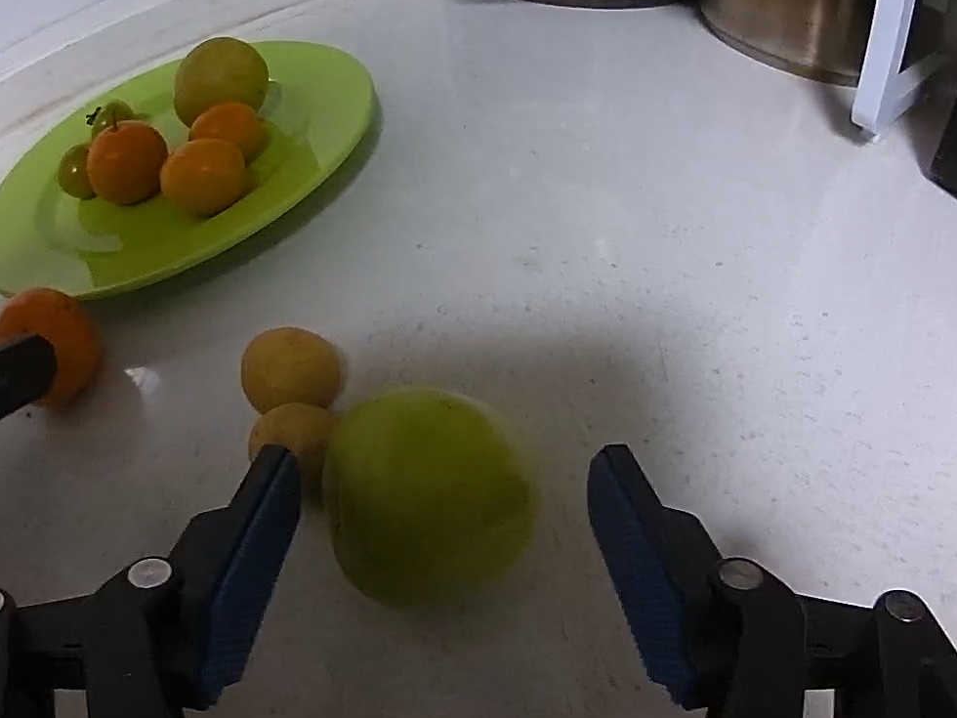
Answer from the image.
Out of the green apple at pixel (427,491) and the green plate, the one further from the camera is the green plate.
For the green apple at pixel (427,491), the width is 1.6 inches.
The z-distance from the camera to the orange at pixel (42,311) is 6.7 inches.
